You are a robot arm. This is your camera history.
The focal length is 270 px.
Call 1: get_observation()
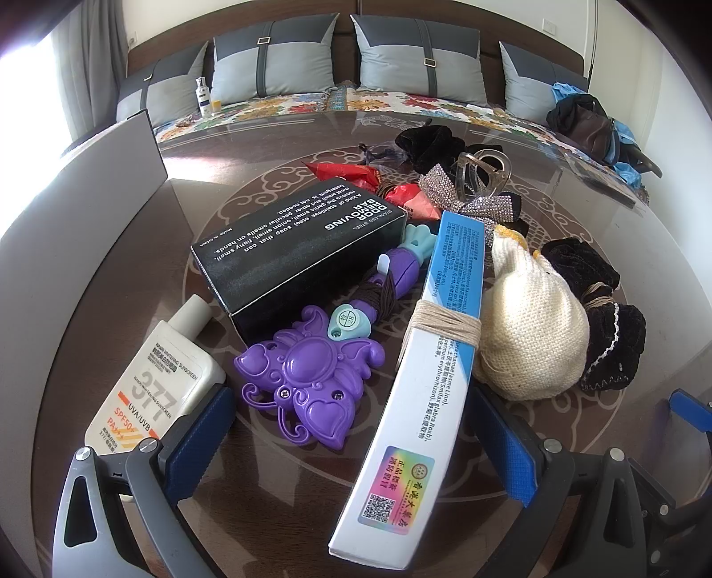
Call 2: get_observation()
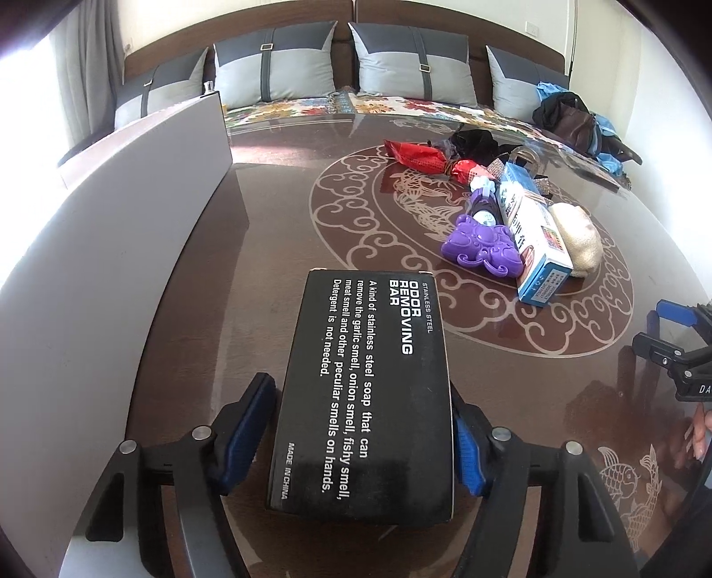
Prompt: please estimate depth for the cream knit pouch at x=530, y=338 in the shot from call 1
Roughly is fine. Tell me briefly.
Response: Approximately 9 cm.

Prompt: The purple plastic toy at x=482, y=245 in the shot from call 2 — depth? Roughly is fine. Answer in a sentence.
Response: The camera is 16 cm from the purple plastic toy at x=482, y=245 in the shot from call 2.

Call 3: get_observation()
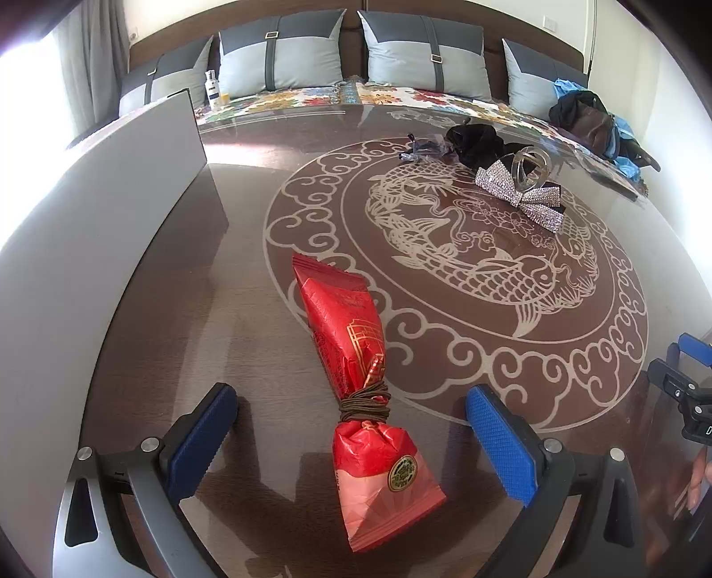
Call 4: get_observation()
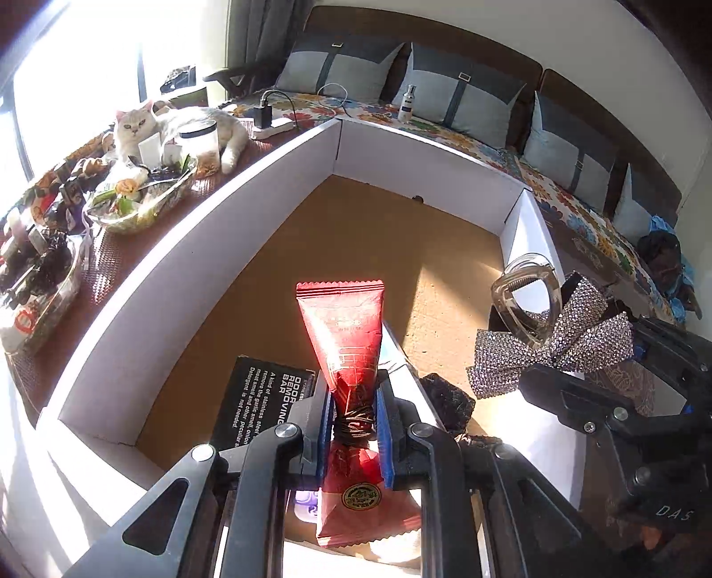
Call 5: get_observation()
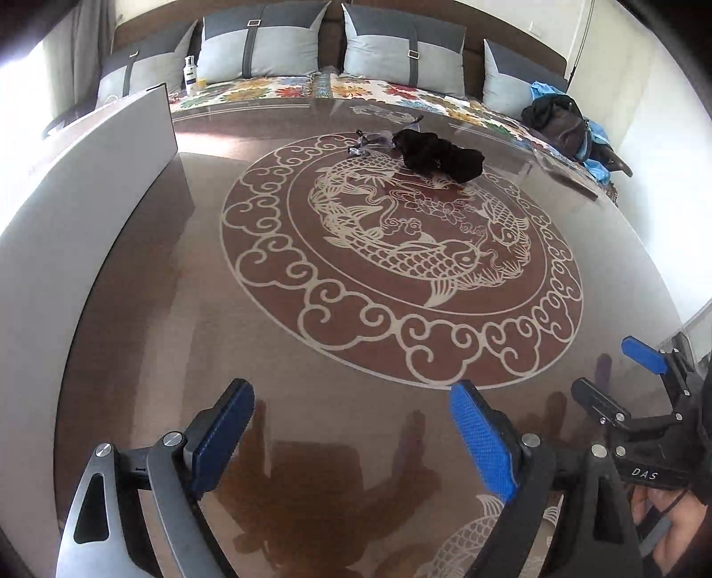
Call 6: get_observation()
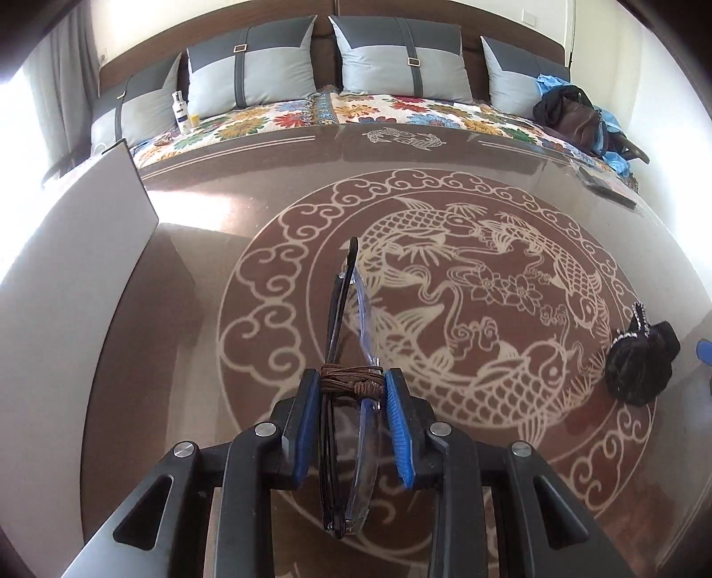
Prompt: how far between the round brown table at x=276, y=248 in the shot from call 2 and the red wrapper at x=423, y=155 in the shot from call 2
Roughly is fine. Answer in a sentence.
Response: It's about 18 cm.

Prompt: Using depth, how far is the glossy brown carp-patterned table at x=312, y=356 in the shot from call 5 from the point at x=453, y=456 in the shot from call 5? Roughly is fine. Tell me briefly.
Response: 9 cm or so.

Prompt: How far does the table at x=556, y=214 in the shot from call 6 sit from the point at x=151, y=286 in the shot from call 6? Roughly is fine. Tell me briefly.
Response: Estimated: 40 cm.

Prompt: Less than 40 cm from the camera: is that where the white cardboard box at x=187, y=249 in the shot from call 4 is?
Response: Yes

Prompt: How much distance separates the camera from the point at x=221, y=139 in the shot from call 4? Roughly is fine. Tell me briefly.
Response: Estimated at 53 cm.

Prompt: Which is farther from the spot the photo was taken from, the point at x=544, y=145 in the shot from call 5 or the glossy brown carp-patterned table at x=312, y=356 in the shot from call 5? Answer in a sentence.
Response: That's the point at x=544, y=145 in the shot from call 5.

